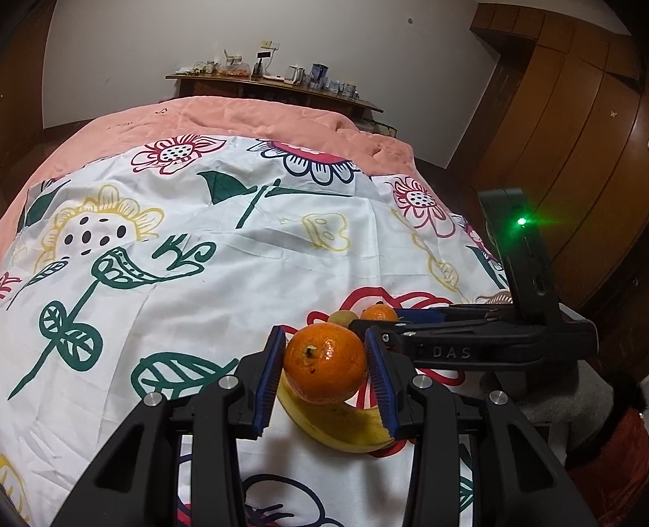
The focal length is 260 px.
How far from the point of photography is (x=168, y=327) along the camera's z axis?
0.461 feet

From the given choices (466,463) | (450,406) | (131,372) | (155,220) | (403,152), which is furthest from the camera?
(403,152)

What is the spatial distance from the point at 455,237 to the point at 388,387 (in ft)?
1.688

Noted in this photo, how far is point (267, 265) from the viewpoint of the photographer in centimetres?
23.7

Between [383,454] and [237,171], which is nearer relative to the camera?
[383,454]

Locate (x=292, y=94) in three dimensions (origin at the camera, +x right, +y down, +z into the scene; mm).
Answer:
(-286, -1536, 1966)

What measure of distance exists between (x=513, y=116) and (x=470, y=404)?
8.281 ft

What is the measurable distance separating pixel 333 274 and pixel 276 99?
7.669 ft

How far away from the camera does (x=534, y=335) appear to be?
0.092m

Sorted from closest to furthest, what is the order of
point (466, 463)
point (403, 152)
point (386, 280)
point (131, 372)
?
point (131, 372) → point (466, 463) → point (386, 280) → point (403, 152)

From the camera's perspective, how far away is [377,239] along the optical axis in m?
0.305

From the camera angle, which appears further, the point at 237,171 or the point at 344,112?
the point at 344,112

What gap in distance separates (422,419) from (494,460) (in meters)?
0.027

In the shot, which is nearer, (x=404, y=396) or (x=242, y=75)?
(x=404, y=396)

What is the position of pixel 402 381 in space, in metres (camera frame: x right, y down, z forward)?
(0.027, 0.041, 0.080)

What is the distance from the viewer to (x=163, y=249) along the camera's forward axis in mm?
200

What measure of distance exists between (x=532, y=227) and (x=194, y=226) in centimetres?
33.4

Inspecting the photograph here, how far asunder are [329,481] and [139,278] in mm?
193

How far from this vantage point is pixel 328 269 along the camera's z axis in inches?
10.28

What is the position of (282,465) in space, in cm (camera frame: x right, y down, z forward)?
(-2.5, 11.7, 11.5)

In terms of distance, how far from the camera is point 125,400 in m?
0.095

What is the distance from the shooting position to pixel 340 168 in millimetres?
452

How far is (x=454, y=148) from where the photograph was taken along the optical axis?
3.004 metres
